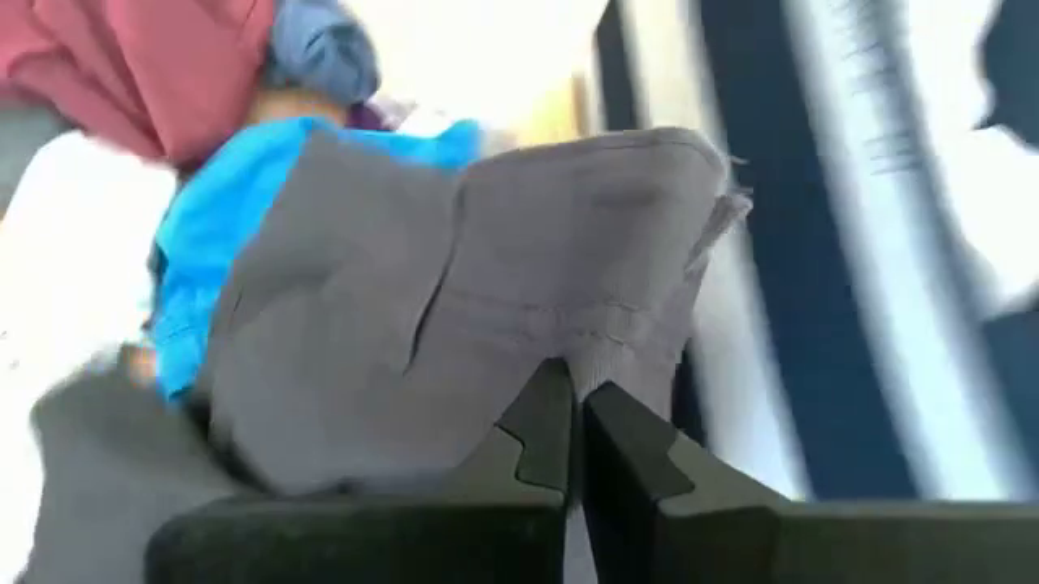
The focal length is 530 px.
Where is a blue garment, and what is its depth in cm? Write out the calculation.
Position in the image: (322, 54)
Edges: (272, 46), (374, 55)
Apparent span = sqrt((374 - 272)^2 + (55 - 46)^2) = 102 px
Physical span: about 6.1 cm
Distance = focal length * physical span / apparent span = 530 * 6.1 / 102 = 31.7 cm
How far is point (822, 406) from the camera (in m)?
0.218
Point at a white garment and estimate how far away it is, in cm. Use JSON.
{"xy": [94, 193], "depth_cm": 27.6}
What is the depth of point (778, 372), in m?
0.240
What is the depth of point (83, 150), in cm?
27.4
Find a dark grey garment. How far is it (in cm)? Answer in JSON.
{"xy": [419, 281], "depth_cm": 14.4}
